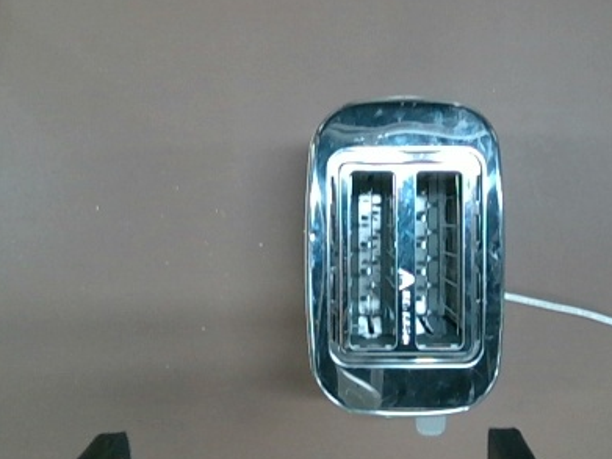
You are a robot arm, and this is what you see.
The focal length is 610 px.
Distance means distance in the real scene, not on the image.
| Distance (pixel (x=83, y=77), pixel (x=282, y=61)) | 217 mm |
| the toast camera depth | not in this picture |
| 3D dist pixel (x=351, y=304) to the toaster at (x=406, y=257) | 58 mm |
